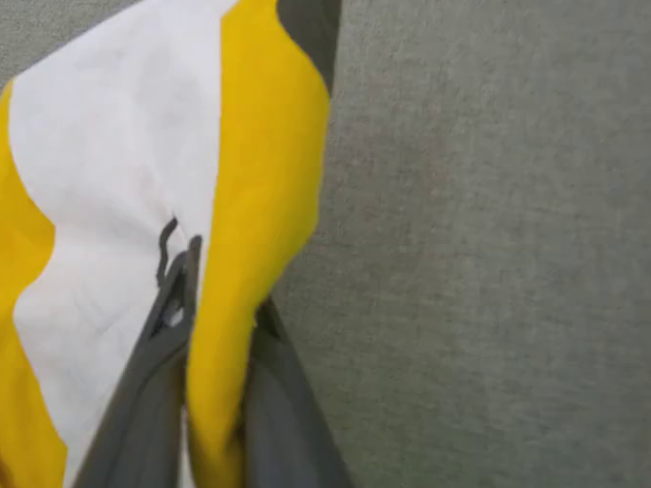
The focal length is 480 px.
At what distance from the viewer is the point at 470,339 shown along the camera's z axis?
0.15 metres

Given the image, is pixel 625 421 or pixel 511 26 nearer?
pixel 625 421

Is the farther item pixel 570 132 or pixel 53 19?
pixel 53 19

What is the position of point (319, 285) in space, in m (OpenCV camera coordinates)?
(-0.003, 0.013, 0.153)

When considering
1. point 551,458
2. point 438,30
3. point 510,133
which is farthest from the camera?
point 438,30

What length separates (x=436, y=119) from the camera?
17.8 cm

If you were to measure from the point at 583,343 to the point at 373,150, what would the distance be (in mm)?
82

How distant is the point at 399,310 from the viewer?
151mm

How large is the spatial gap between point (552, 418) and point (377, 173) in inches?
3.31

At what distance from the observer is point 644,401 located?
0.15 meters

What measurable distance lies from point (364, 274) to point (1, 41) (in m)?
0.20

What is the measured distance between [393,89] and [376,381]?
104 mm

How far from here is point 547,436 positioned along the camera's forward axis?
0.467 ft

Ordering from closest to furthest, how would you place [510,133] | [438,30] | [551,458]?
[551,458]
[510,133]
[438,30]

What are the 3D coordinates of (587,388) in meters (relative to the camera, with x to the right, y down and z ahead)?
(0.068, 0.038, 0.147)

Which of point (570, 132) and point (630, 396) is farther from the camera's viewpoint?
point (570, 132)

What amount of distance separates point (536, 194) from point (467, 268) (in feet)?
0.12

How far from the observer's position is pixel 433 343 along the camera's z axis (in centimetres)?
14.9

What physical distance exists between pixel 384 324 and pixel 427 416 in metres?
0.03

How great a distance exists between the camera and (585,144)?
17.6 cm

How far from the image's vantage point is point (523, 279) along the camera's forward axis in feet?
0.51

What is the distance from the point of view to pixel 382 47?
0.635ft

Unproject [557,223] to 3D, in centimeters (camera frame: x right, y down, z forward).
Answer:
(6.9, -0.7, 16.4)
